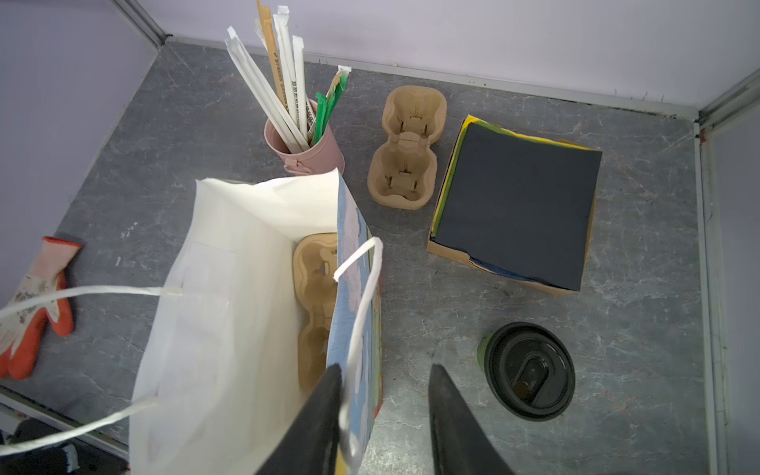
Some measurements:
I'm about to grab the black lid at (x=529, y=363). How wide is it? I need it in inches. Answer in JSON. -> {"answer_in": 3.4}
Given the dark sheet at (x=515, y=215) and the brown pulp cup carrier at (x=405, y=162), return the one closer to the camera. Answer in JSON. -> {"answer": "dark sheet"}
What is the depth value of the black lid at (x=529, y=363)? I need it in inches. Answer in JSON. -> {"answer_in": 10.9}
